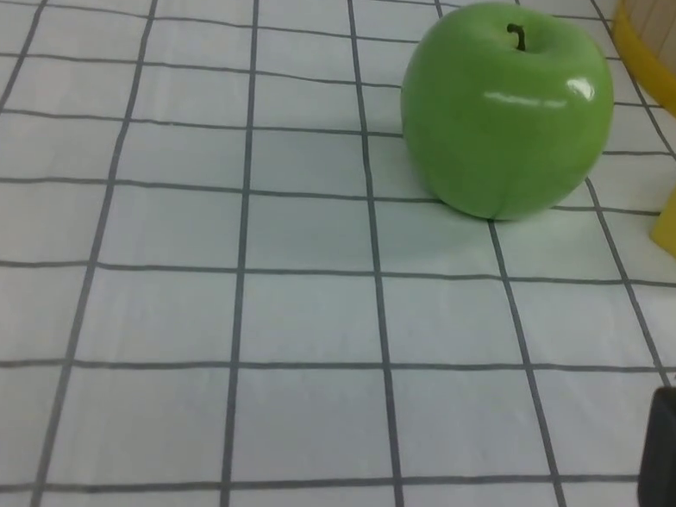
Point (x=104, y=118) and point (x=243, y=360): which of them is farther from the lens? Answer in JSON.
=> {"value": "point (x=104, y=118)"}
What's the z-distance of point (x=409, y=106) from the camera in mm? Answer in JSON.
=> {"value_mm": 285}
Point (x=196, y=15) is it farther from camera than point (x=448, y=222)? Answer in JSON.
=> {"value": true}
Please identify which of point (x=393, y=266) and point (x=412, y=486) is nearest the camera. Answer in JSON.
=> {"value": "point (x=412, y=486)"}
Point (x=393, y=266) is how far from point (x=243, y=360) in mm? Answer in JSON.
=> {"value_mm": 67}
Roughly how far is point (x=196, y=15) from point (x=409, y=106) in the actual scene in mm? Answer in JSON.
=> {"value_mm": 143}
